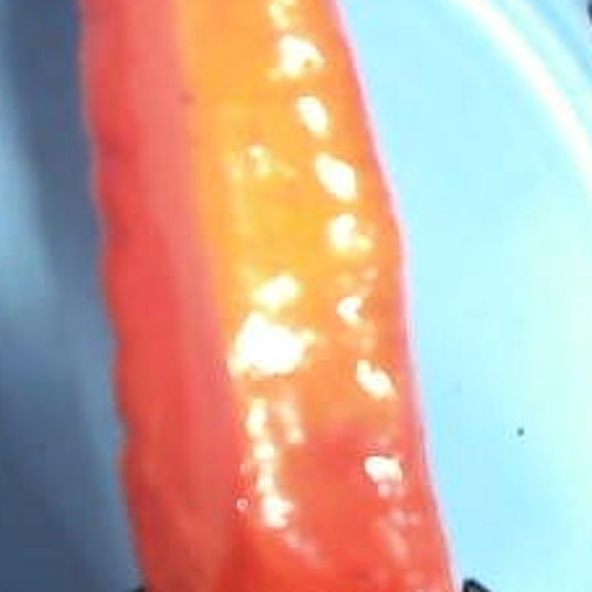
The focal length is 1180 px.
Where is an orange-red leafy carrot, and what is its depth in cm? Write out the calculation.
Pixel: (256, 353)
Edge pixels: (118, 398), (414, 370)
Size in the image = √((414 - 118)² + (398 - 370)²) = 297 px
True size ≈ 3.0 cm
Depth = focal length × true size / size in the image = 1180 × 3.0 / 297 = 11.9 cm
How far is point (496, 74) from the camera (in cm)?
19.7
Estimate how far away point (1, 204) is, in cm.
16.5
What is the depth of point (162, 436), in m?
0.116
